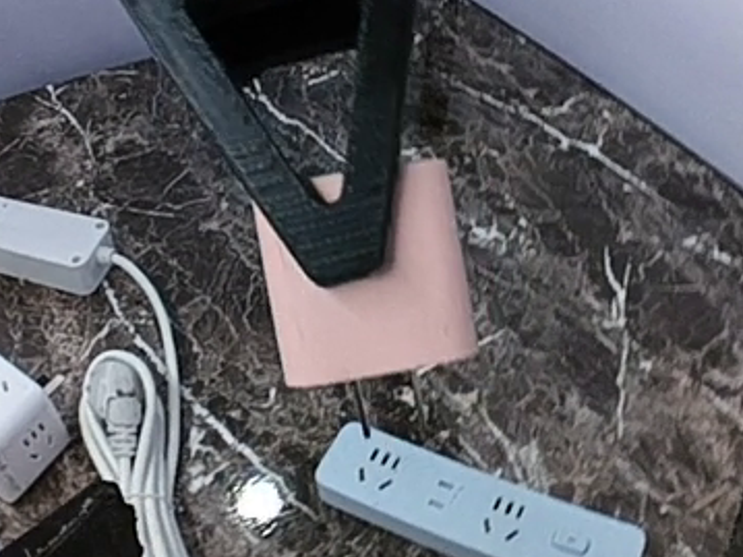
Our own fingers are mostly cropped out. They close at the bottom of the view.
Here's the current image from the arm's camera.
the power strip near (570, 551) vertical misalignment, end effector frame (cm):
down: 21.9
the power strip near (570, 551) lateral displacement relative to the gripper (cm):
right: 6.7
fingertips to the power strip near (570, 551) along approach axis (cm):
14.3
